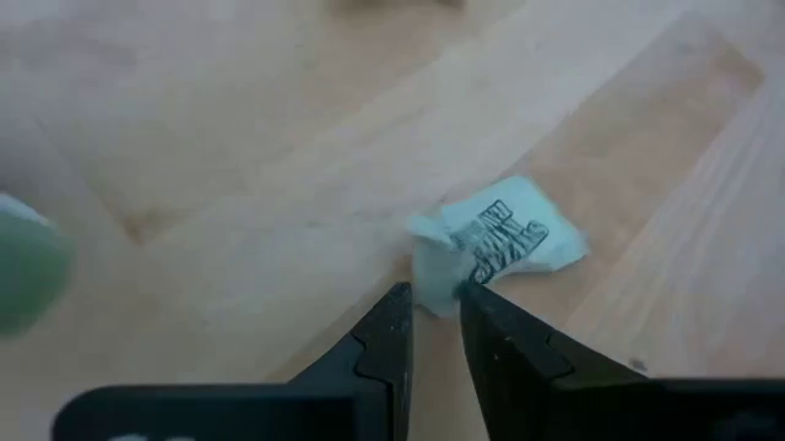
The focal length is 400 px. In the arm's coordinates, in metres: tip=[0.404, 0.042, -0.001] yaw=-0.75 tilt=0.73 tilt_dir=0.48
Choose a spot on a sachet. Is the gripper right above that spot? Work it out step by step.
Sachet: at (498, 243)
Going straight down, the gripper lands at: (432, 293)
Gap right in the image ≈ 0.019 m
Gap up in the image ≈ 0.015 m
Image right, in the arm's axes = (cos(yaw), sin(yaw)) = (cos(-0.75), sin(-0.75)) = (0.732, -0.682)
Image up, in the arm's axes = (-sin(yaw), cos(yaw)) = (0.682, 0.732)
Move = gap right × image right + gap up × image up = 0.019 × (0.732, -0.682) + 0.015 × (0.682, 0.732) = (0.024, -0.002) m
Target = tip + move = (0.404, 0.042) + (0.024, -0.002) = (0.428, 0.040) m
Length of the move = √(0.024² + (-0.002)²) = 0.024 m
Lined up (within 0.02 m)? 0.024 ≥ 0.02, so no
